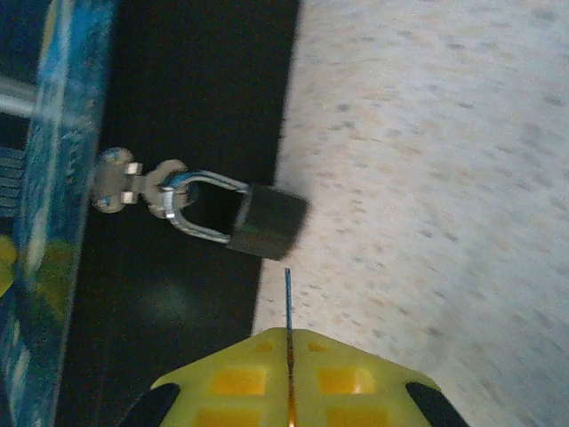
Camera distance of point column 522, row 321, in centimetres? about 9.6 centimetres
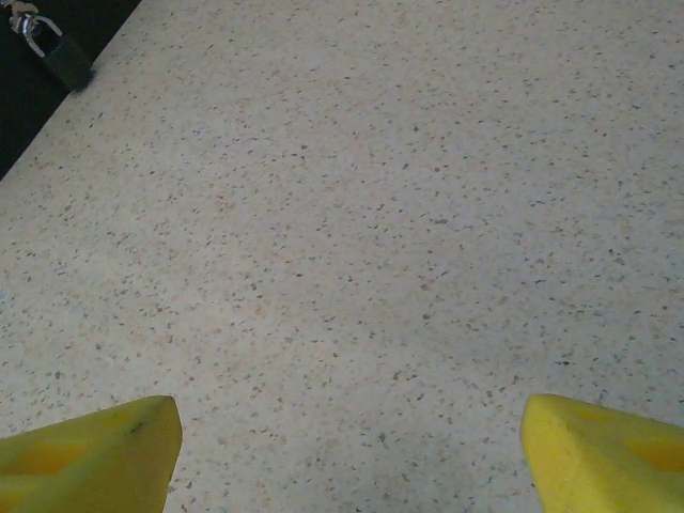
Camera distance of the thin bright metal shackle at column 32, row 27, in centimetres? about 29.5 centimetres
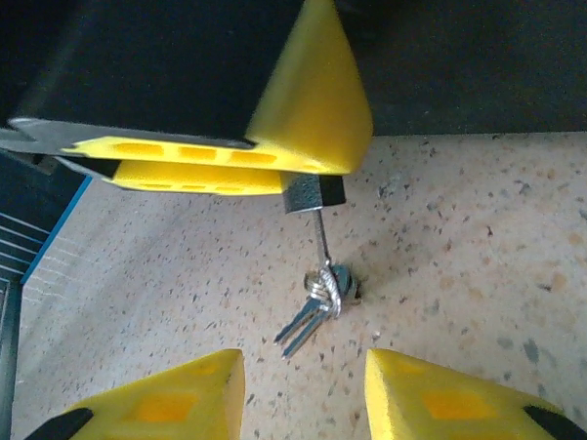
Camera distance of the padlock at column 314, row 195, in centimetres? about 9.7 centimetres
